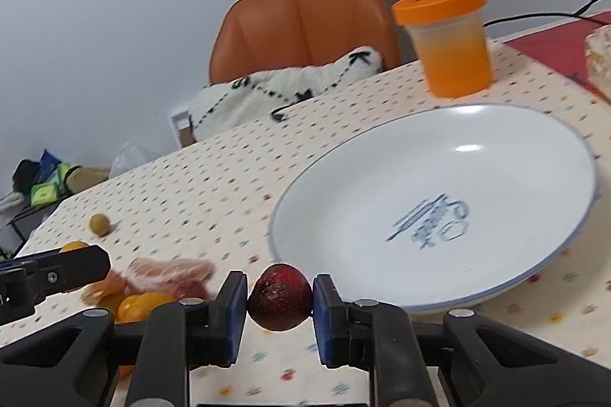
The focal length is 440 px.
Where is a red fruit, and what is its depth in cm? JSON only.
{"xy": [281, 297], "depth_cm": 12.6}
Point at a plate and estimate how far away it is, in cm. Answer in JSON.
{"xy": [439, 209], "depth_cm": 28.4}
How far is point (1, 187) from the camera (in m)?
2.008
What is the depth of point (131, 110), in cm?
186.6
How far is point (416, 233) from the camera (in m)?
0.271
